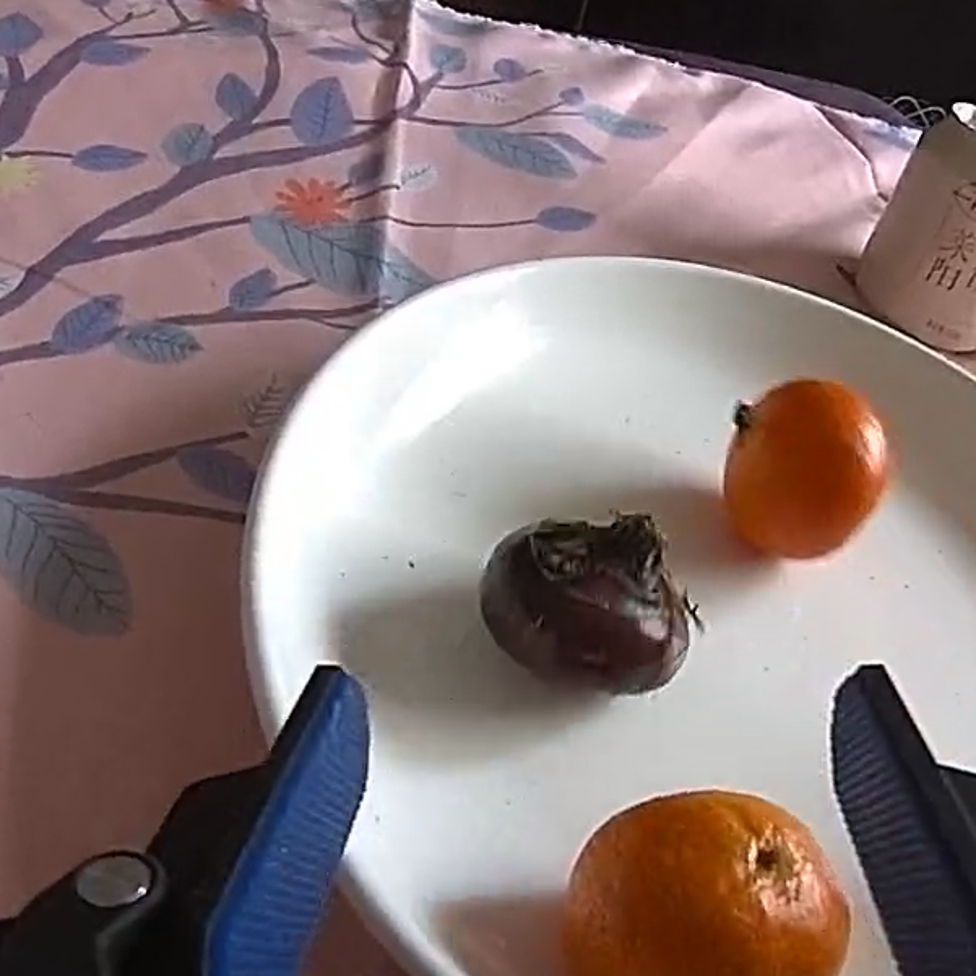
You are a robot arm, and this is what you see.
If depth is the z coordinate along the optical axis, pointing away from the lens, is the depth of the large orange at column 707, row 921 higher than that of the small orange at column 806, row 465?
no
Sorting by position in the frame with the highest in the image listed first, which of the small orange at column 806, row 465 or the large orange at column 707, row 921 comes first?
the small orange
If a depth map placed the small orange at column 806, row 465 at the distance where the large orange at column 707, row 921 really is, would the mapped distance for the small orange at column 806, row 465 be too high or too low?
too low
